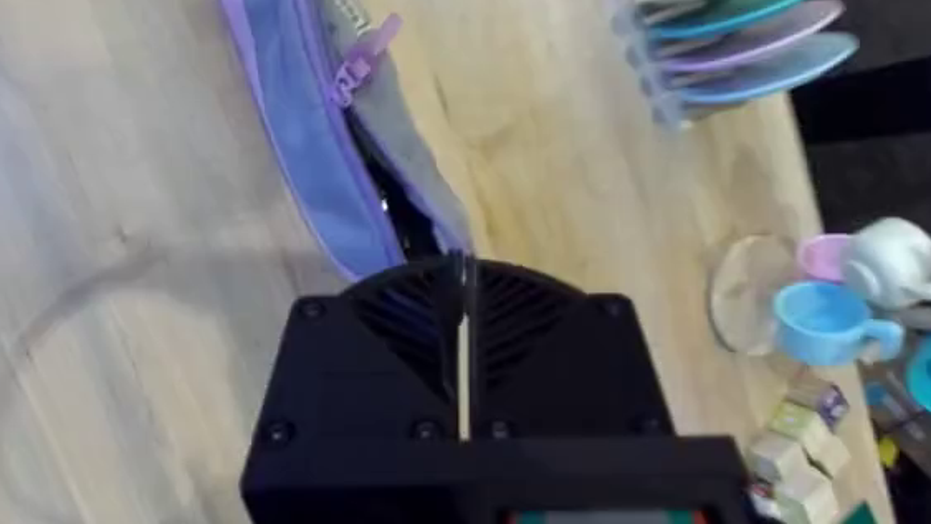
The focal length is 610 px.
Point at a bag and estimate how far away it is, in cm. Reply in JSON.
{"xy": [377, 202], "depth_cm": 29.6}
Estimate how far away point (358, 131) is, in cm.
29.2
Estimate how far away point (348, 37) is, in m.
0.311
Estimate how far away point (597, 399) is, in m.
0.131
